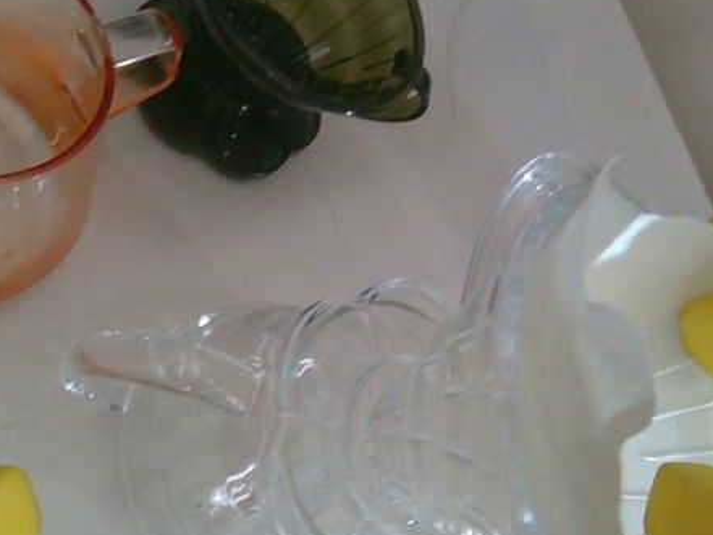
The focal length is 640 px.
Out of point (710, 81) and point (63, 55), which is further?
point (710, 81)

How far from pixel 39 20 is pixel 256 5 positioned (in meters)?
0.113

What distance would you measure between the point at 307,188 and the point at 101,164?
4.00 inches

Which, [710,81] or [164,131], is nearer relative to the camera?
[164,131]

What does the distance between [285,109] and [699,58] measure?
527 mm

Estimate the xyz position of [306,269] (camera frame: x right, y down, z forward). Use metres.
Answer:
(-0.024, 0.001, 0.301)

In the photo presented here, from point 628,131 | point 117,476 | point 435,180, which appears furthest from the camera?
point 628,131

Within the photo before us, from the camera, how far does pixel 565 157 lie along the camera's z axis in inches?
18.43

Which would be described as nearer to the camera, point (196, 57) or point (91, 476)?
point (91, 476)

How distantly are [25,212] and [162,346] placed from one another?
71mm

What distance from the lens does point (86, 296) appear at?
0.235 meters

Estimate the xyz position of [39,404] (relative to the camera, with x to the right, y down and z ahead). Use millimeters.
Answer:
(-110, 48, 215)

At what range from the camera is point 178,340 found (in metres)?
0.246

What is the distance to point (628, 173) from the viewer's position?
53.1 centimetres

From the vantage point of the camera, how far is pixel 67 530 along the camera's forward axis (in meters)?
0.210

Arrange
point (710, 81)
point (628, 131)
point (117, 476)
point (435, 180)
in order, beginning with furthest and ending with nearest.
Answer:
1. point (710, 81)
2. point (628, 131)
3. point (435, 180)
4. point (117, 476)

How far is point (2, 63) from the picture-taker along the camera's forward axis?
226 mm

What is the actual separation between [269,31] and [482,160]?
17.4 cm

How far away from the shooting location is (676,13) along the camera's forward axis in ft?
2.094

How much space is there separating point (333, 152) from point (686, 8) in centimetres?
49.2

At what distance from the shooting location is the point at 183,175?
27.3 centimetres

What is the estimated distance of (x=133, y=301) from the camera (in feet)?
0.804

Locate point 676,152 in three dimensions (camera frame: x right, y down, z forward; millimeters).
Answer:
(298, -107, 601)
